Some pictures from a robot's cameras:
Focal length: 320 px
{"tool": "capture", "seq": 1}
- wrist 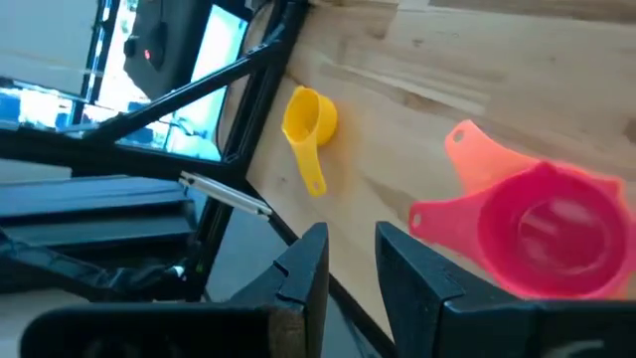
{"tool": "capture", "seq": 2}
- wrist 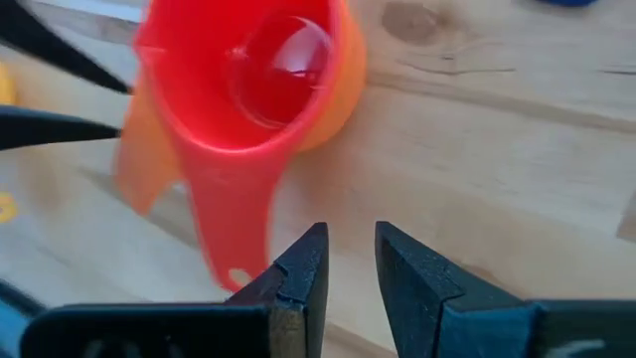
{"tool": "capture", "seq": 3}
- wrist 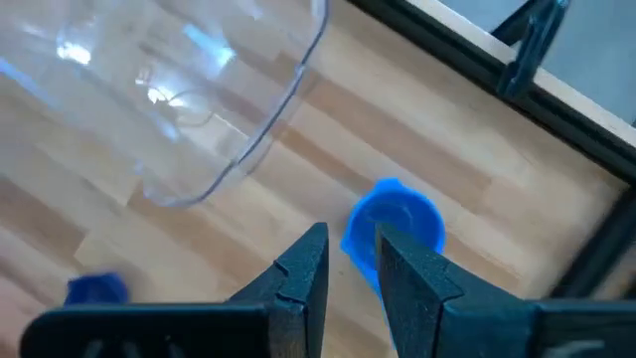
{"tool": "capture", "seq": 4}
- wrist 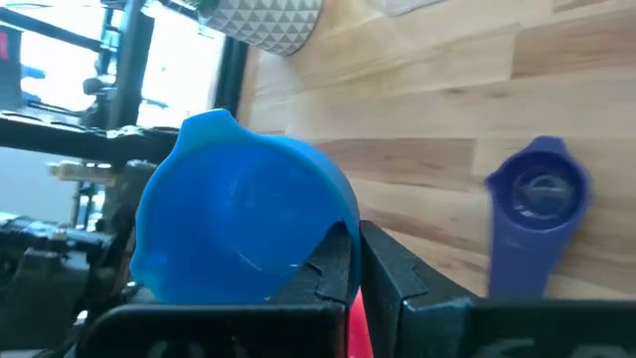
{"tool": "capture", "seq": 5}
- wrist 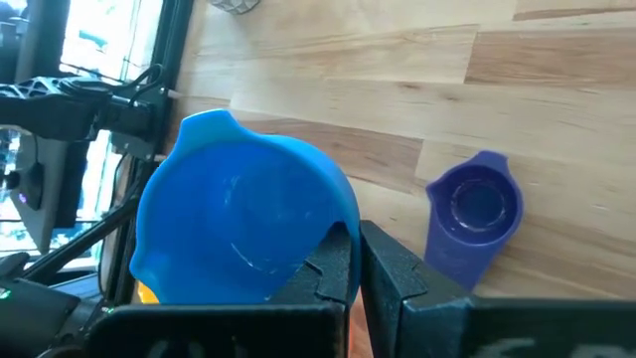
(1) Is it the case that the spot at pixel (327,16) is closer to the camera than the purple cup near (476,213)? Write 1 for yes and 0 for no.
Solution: 0
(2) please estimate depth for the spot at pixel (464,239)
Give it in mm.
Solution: 205 millimeters
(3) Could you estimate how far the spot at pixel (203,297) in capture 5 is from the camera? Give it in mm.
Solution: 117 millimeters
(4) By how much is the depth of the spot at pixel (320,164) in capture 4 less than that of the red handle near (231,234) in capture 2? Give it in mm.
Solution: 25 millimeters
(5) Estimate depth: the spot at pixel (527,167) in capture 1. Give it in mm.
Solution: 203 millimeters
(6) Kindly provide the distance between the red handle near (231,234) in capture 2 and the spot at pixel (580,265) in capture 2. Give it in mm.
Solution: 145 millimeters
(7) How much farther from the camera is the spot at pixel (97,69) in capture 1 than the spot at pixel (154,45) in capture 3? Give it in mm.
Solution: 2142 millimeters
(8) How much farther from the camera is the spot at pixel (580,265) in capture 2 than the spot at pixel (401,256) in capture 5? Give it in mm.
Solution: 56 millimeters
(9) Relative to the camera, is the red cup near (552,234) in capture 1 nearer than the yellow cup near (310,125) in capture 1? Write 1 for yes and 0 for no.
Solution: 1
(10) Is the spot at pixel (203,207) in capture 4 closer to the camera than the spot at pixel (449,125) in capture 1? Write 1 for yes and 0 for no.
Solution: 1
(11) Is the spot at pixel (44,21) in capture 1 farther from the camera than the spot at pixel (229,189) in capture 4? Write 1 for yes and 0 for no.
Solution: 1
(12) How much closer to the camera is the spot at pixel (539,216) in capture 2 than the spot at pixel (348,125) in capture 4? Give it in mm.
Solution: 232 millimeters
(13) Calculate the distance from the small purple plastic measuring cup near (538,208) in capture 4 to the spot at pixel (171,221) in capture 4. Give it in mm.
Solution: 215 millimeters
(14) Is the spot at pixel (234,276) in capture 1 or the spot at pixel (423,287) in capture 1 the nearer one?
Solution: the spot at pixel (423,287) in capture 1
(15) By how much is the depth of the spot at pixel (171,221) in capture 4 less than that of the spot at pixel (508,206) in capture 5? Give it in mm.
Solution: 77 millimeters
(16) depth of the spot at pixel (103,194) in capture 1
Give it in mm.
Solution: 2869 millimeters
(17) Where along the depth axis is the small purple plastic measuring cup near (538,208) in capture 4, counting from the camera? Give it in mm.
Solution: 208 millimeters
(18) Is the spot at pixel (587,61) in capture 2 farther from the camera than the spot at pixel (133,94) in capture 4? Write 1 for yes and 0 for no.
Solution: 0
